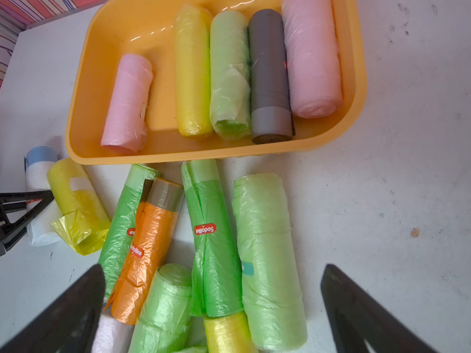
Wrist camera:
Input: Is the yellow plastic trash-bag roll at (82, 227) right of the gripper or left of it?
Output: left
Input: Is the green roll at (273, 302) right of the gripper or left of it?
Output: right
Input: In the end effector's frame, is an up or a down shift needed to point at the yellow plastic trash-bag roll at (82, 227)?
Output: down
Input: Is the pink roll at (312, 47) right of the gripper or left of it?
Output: right
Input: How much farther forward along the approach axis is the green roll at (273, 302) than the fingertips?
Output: 5.9 centimetres
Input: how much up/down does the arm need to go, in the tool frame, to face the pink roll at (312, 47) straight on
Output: 6.6 centimetres up
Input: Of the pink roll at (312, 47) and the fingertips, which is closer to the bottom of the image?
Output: the fingertips
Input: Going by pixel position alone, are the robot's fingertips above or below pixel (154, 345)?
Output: above
